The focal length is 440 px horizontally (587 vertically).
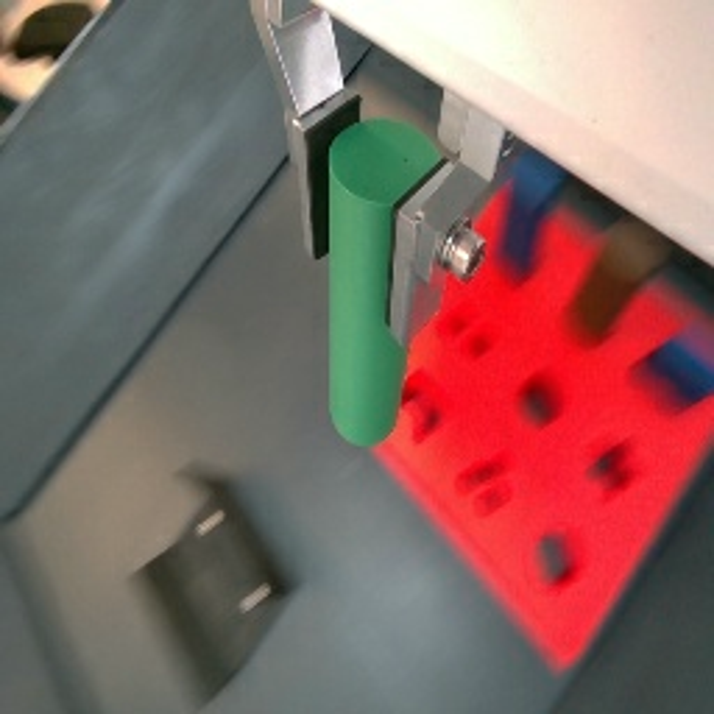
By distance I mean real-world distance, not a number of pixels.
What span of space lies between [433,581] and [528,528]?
9.9 cm

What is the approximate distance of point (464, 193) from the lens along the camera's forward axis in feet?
0.347

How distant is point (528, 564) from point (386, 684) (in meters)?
0.153

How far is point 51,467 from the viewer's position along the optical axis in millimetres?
520

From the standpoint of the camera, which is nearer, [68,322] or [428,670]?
[428,670]

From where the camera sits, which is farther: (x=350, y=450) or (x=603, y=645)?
(x=350, y=450)

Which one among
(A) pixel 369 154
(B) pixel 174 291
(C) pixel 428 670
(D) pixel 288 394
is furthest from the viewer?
(B) pixel 174 291

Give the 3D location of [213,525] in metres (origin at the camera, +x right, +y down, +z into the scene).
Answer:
(-0.140, 0.131, 0.448)

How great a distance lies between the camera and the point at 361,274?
13.4 centimetres

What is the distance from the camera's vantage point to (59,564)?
0.488 m

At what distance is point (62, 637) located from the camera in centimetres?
46.7

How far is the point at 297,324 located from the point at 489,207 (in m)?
0.222

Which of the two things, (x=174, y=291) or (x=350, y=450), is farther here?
(x=174, y=291)

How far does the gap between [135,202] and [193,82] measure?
12.3 centimetres

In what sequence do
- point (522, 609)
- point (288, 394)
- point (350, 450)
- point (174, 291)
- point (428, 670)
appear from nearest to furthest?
point (522, 609), point (428, 670), point (350, 450), point (288, 394), point (174, 291)

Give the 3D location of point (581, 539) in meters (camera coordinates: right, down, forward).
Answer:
(0.180, 0.106, 0.335)

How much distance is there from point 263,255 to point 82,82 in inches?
9.18

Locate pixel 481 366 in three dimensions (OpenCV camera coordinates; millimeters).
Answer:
(116, 6, 383)

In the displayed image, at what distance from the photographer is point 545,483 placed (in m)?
0.350

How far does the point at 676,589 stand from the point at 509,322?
20.3cm

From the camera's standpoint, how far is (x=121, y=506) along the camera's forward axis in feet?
1.598

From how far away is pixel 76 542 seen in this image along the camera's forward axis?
1.606 ft

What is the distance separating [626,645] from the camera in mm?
343
